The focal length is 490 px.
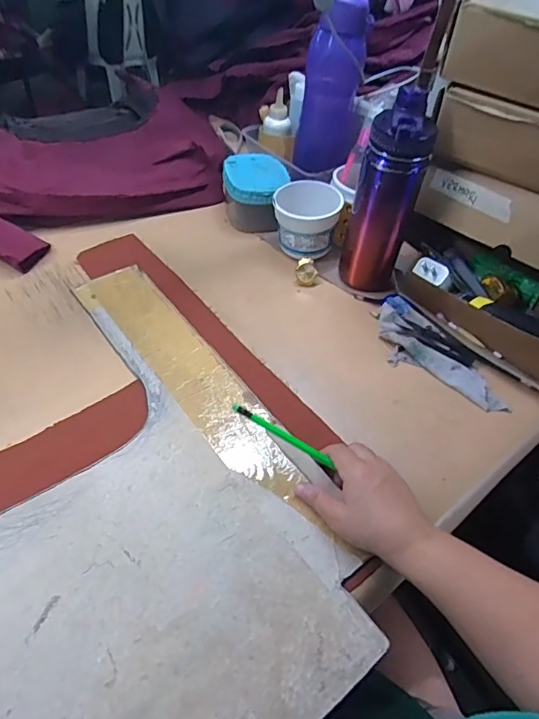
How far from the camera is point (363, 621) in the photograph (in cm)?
37.8

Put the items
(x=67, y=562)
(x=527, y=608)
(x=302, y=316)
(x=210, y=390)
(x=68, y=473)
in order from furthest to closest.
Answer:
(x=302, y=316)
(x=210, y=390)
(x=68, y=473)
(x=67, y=562)
(x=527, y=608)

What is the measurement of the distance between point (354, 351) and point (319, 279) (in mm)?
135

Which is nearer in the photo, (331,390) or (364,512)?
(364,512)

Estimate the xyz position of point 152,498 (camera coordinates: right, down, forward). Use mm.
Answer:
(-103, 123, 435)

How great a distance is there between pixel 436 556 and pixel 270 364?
26.8cm

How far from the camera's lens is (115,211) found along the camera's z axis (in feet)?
2.244

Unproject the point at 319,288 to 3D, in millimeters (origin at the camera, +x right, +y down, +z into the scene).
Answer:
(66, -95, 651)

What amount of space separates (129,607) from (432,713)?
286mm

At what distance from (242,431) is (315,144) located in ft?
1.566

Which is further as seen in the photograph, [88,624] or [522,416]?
[522,416]

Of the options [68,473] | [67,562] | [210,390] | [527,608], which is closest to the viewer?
[527,608]

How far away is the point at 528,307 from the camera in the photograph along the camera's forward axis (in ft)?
1.973

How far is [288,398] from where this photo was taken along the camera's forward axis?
1.728 feet

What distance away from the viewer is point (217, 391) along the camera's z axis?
20.51 inches

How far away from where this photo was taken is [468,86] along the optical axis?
535 mm

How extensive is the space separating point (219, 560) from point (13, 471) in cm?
20.5

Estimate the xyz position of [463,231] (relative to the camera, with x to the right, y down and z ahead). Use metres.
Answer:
(0.233, -0.153, 0.587)

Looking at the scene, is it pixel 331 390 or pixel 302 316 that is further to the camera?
pixel 302 316

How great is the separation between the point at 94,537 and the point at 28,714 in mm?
121

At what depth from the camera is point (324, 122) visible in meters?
0.717

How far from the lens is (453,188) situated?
58.8cm

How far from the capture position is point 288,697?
0.344m
